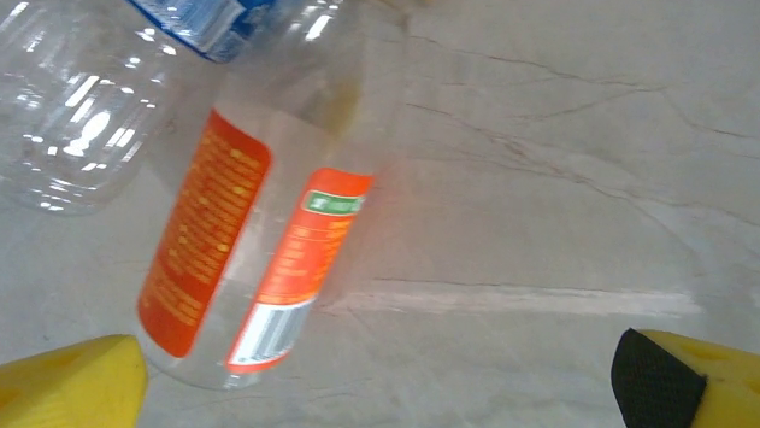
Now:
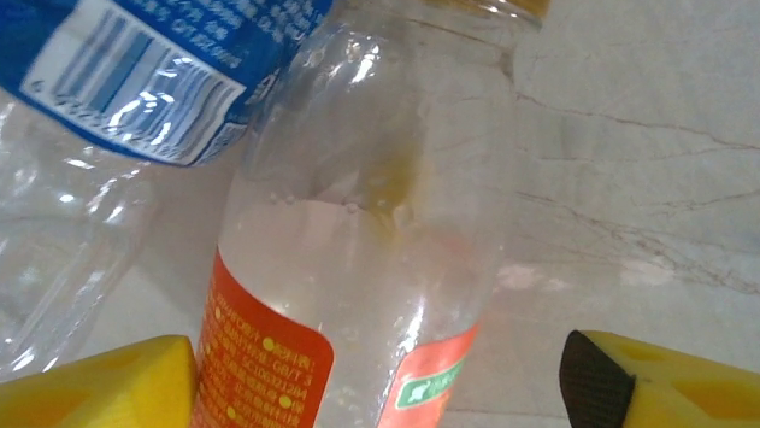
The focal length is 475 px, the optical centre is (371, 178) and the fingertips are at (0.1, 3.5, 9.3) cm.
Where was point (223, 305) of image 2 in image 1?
[211, 135]
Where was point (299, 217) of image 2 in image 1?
[269, 94]
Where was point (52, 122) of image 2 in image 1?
[133, 8]
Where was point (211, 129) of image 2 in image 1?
[220, 31]
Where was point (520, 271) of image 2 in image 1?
[428, 167]
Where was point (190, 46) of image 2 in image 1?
out of view
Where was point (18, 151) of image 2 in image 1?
[111, 28]
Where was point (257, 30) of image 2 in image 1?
out of view
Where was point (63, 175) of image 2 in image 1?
[134, 43]
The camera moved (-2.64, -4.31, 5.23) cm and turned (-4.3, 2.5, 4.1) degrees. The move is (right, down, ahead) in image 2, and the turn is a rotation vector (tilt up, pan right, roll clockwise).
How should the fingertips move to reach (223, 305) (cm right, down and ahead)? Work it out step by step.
Same point in image 1: (211, 135)
Lens distortion: small
Without the rotation = (211, 135) rotated by (4.3, -2.5, -4.1) degrees = (182, 110)
Shift in y = 110 - 305 = -195 px
Pixels from centre = 110 - 178 = -68 px
Depth = (focal length * move down - pixels from centre * move ahead) / shift = (475 * (-4.31) - (-68) * 5.23) / (-195) = (-2047.25 - (-355.64)) / (-195) = -1691.61 / (-195) = 8.7 cm
Right of the camera = (x - centre x) * depth / focal length = (223 - 371) * 8.7 / 475 = -2.7 cm
Down from the camera = (y - centre y) * depth / focal length = (305 - 178) * 8.7 / 475 = 2.3 cm
Offset = (right, down, depth) - fingertips = (-2.7, 2.3, 8.7) - (0.1, 3.5, 9.3) = (-2.8, -1.2, -0.6) cm
Is that point where the fingertips would close? maybe
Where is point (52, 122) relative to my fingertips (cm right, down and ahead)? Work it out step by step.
Same point in image 1: (133, 8)
Lens distortion: small
Without the rotation = (133, 8) rotated by (4.3, -2.5, -4.1) degrees = (85, -19)
Shift in y = -19 - 122 = -141 px
Pixels from centre = -19 - 178 = -197 px
Depth = (focal length * move down - pixels from centre * move ahead) / shift = (475 * (-4.31) - (-197) * 5.23) / (-141) = (-2047.25 - (-1030.31)) / (-141) = -1016.94 / (-141) = 7.2 cm
Right of the camera = (x - centre x) * depth / focal length = (52 - 371) * 7.2 / 475 = -4.8 cm
Down from the camera = (y - centre y) * depth / focal length = (122 - 178) * 7.2 / 475 = -0.8 cm
Offset = (right, down, depth) - fingertips = (-4.8, -0.8, 7.2) - (0.1, 3.5, 9.3) = (-4.9, -4.3, -2.1) cm
Is that point where the fingertips would close? no
